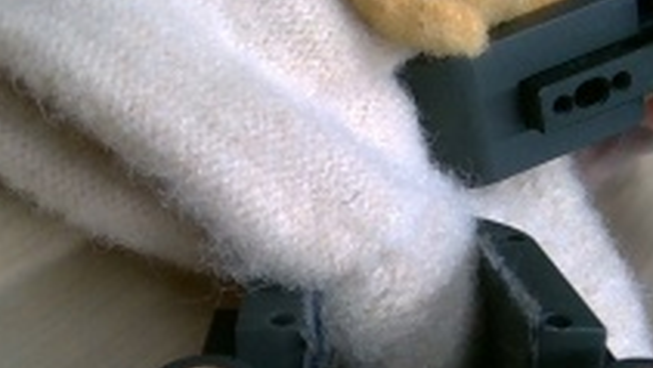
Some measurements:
depth from camera for pixel (215, 131)
Reply in plain English.
7.5cm.
What's the camera's distance to pixel (348, 202)? Reply in plain English.
Estimated at 8.0cm.
what depth is pixel (295, 91) at
Reply in plain English.
Estimated at 8.1cm.
Tell me the distance from the viewpoint to pixel (536, 57). Reply in plain English.
Pixel (536, 57) sits about 8.9cm away.
Say the depth of pixel (434, 35). Reply in plain English.
The depth is 8.8cm.
Please estimate how far pixel (536, 57) lies from pixel (215, 131). Reply in plain English.
About 4.4cm, straight-line.
